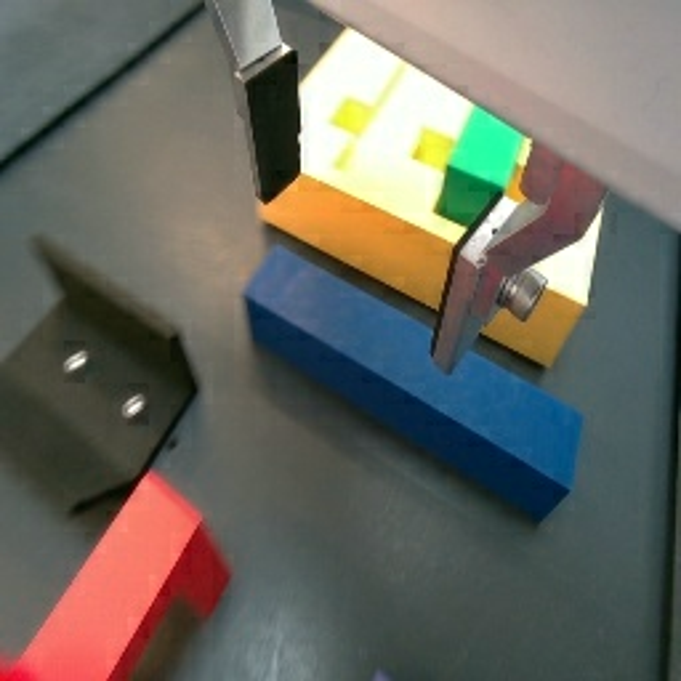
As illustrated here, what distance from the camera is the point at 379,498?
238mm

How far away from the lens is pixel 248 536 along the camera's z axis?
227 millimetres

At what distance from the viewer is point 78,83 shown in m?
0.405

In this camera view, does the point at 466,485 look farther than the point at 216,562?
Yes

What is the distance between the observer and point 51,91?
1.279 ft

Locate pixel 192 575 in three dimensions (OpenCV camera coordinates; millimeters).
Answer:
(-60, 75, 176)

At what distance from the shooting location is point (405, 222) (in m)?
0.264

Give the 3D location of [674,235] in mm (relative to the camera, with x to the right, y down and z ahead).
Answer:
(279, -64, 336)

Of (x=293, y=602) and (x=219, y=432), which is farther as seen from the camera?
(x=219, y=432)

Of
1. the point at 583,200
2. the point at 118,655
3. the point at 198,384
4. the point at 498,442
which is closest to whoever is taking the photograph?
the point at 583,200

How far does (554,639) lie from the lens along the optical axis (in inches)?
8.14

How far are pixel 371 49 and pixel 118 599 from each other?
13.84 inches

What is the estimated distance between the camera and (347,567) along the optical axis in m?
0.221

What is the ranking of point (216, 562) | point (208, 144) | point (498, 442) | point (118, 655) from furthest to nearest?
point (208, 144) → point (498, 442) → point (216, 562) → point (118, 655)

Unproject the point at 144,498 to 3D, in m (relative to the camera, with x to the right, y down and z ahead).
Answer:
(-0.077, 0.049, 0.168)

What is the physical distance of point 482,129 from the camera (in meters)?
0.262

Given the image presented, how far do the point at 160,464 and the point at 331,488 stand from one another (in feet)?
0.333

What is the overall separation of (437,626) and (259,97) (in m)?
0.202

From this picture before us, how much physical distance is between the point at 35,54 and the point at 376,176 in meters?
0.345

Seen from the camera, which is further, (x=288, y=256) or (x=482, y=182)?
(x=288, y=256)

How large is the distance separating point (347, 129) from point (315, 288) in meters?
0.130

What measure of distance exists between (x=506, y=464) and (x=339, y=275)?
154 mm

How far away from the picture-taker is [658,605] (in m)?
0.214
